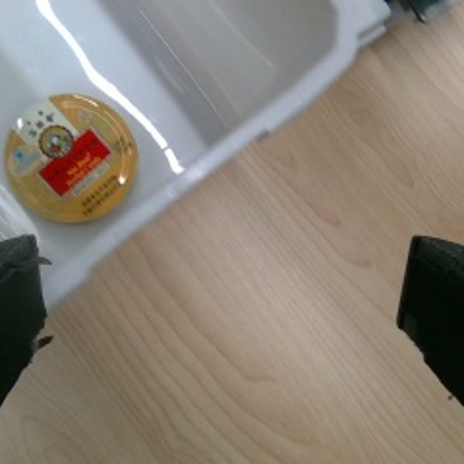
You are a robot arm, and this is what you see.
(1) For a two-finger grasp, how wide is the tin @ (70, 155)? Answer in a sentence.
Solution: For the tin @ (70, 155), the width is 0.066 m.
